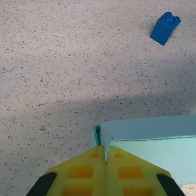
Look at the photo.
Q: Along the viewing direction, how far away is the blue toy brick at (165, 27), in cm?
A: 26.2 cm
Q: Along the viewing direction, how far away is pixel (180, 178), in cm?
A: 14.3 cm
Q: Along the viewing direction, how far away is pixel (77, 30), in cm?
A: 28.9 cm
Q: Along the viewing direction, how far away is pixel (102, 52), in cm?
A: 26.9 cm
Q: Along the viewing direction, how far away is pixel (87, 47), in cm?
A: 27.1 cm
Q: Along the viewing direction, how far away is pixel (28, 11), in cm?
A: 30.1 cm
